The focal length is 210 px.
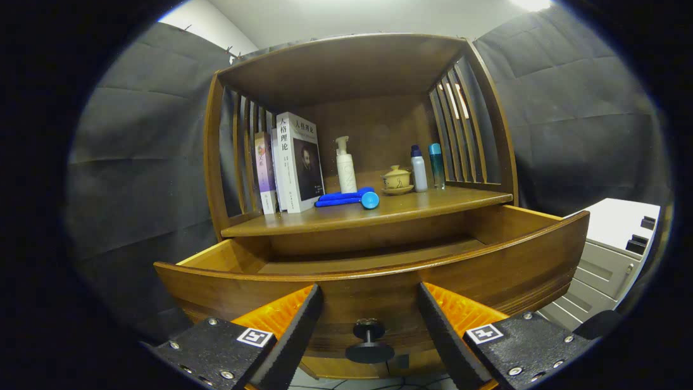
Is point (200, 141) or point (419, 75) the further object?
point (200, 141)

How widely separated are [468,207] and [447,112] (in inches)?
14.80

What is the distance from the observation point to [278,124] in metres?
0.447

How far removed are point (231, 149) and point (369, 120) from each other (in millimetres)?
712

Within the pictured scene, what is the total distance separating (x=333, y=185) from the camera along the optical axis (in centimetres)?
64.7

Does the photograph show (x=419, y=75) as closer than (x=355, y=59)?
No

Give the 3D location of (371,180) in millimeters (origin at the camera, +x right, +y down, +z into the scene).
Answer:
(78, -51, 638)

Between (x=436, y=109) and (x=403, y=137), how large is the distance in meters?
0.154

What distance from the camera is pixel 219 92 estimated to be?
322mm

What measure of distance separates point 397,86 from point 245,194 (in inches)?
21.07

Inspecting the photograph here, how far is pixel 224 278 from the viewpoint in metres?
0.147

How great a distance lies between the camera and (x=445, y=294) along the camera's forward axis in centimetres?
11.0

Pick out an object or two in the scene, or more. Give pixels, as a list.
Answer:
- knob (368, 342)

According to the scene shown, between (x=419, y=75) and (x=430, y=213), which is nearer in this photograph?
(x=430, y=213)

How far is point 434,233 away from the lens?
0.430 meters

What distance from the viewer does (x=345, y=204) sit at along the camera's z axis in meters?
0.484

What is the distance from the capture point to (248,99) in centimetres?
45.7

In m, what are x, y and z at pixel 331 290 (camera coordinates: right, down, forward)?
(-0.013, 0.080, 0.137)
